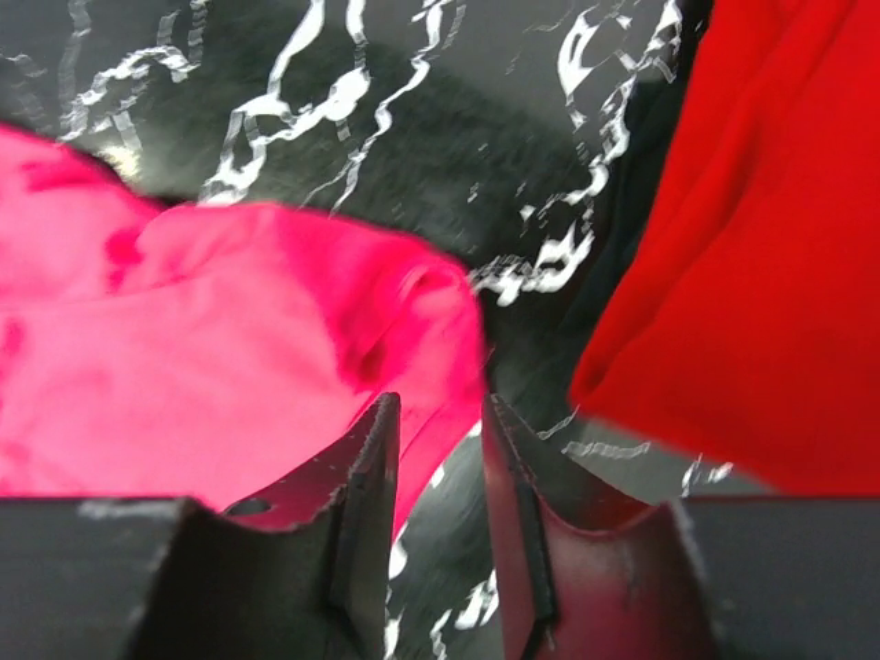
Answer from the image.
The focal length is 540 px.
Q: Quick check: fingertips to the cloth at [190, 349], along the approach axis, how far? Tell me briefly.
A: About 61mm along the axis.
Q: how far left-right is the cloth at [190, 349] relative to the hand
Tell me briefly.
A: Looks like 106mm to the left.
